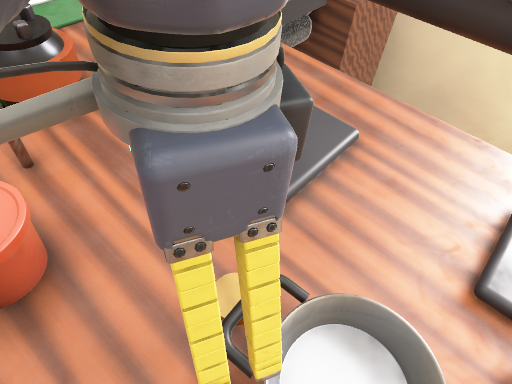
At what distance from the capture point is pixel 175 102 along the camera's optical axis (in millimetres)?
108

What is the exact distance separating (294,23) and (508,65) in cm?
93.8

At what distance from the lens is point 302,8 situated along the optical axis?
100.2 cm

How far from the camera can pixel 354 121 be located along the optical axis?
0.507m

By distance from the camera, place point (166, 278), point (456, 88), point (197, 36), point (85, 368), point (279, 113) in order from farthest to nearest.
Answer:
point (456, 88)
point (166, 278)
point (85, 368)
point (279, 113)
point (197, 36)

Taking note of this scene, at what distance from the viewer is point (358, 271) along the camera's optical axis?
35.2 centimetres

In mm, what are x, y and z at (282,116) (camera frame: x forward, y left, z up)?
(123, -9, 26)

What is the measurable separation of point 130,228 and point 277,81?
0.280 metres

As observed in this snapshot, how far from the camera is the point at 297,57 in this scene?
61.1 cm

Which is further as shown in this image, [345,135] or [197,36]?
[345,135]

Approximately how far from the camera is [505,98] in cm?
150.7

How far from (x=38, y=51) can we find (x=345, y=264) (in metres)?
0.426

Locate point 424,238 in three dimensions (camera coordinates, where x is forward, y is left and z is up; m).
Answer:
(0.383, -0.179, -0.049)

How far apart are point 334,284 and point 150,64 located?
29.0 centimetres

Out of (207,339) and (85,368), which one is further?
(85,368)

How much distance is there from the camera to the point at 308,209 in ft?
1.305

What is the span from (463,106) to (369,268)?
159.8 cm

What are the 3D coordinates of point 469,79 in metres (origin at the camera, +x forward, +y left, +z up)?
(1.560, -0.925, 0.487)

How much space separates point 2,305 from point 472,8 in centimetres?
41.0

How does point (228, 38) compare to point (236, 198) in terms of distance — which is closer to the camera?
point (228, 38)

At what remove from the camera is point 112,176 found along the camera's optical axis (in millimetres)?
409

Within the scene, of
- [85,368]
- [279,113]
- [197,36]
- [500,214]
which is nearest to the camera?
[197,36]

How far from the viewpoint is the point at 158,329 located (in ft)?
0.992
